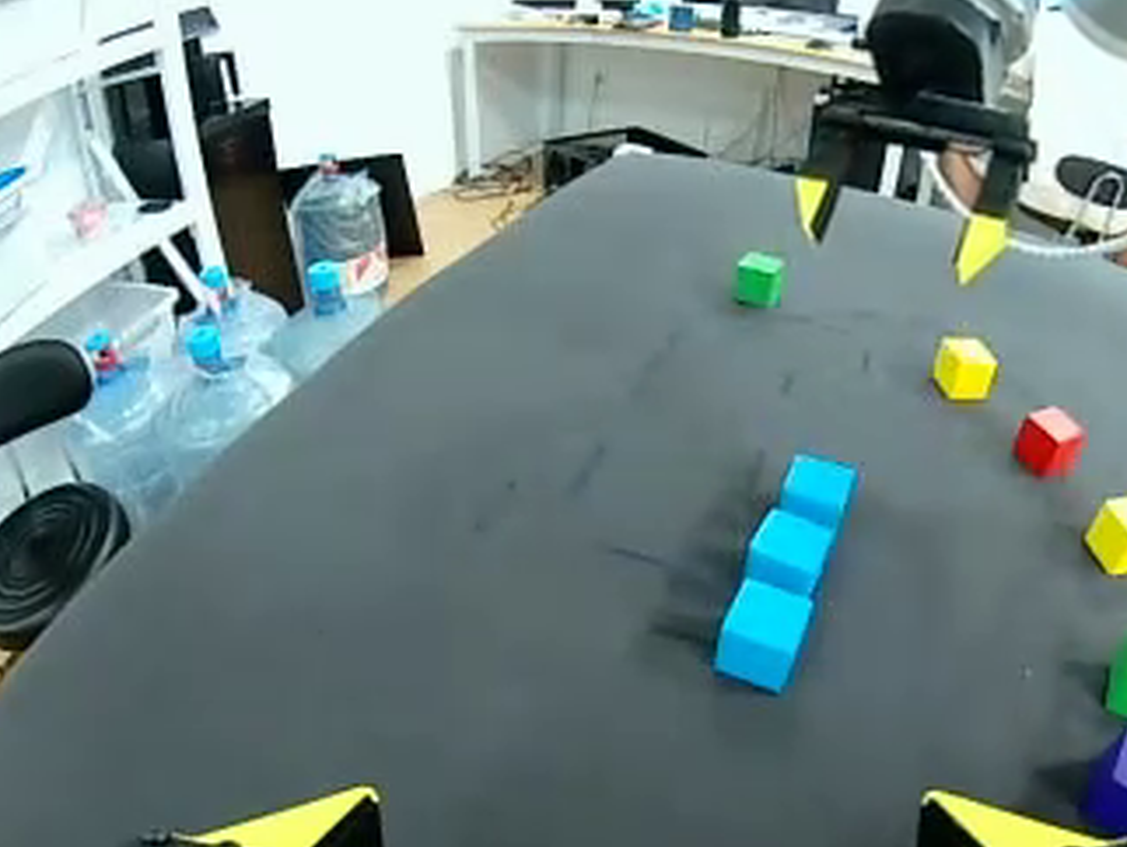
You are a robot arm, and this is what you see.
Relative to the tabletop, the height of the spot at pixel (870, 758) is 0.0 centimeters.
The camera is 25.6 centimeters above the tabletop.
